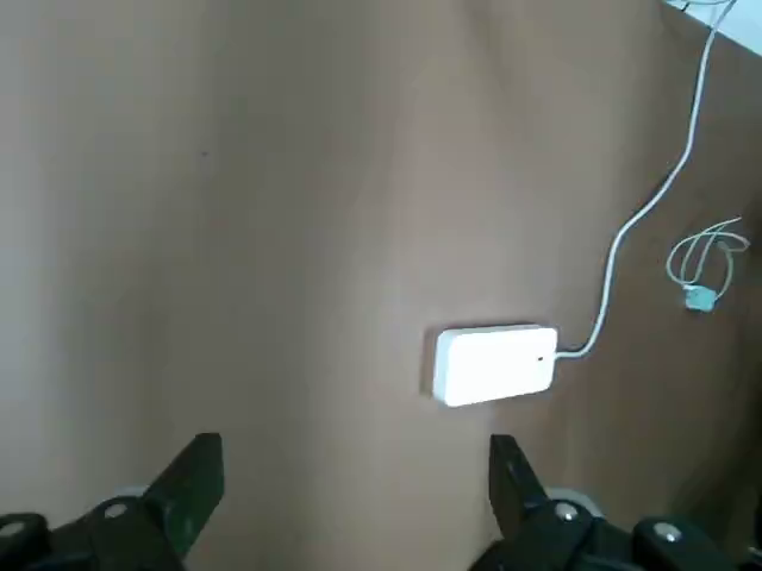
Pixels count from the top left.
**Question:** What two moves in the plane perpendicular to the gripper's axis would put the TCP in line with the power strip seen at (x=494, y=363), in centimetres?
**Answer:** right: 13.8 cm and down: 8.8 cm

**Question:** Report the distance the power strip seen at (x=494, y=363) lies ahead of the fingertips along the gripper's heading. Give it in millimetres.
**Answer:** 404 mm

